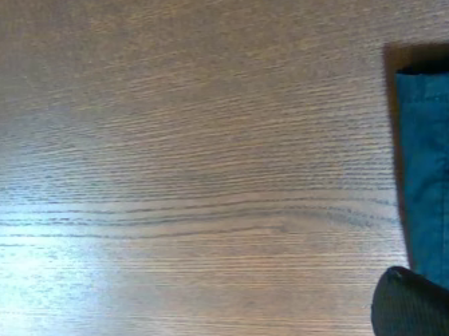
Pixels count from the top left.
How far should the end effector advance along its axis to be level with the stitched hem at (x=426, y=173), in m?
It's 0.110 meters.
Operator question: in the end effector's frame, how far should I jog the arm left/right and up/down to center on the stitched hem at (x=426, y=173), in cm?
It's 12.2 centimeters right and 3.5 centimeters down.
